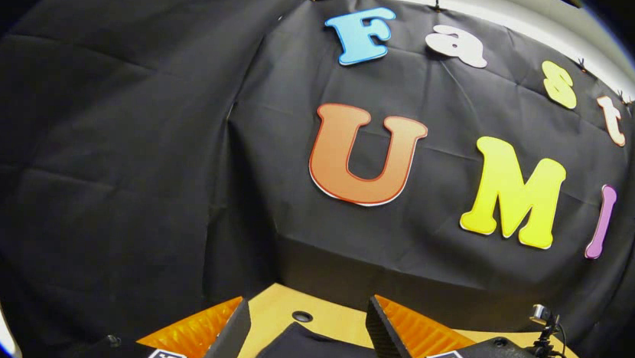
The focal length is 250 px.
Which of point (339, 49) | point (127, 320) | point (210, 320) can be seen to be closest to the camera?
point (210, 320)

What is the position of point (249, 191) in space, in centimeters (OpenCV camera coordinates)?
(-19.3, 3.7, 67.1)

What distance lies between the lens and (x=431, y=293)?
20.33 inches

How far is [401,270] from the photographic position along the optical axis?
1.785 feet

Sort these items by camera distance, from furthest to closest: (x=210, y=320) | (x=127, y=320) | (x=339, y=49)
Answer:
(x=339, y=49) > (x=127, y=320) > (x=210, y=320)

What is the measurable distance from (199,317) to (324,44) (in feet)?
3.04

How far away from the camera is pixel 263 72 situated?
0.71 metres

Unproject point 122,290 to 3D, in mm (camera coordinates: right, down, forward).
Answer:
(-520, 315, 426)

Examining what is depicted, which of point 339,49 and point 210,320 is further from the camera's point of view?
point 339,49

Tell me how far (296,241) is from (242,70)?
24.44 inches

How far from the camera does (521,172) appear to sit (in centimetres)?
50.2

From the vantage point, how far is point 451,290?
501mm

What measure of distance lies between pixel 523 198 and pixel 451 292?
35.1cm

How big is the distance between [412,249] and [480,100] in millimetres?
524

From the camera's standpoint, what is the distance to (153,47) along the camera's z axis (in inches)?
16.62

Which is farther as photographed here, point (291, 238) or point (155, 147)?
point (291, 238)

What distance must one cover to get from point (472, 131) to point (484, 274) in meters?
0.43

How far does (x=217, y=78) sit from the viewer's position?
24.29 inches

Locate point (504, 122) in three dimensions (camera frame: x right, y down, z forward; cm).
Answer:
(53.6, -20.2, 53.8)

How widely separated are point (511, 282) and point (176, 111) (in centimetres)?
102.5

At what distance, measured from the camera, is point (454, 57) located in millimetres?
619

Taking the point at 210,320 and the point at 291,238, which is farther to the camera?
the point at 291,238

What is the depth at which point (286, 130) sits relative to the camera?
0.68 m
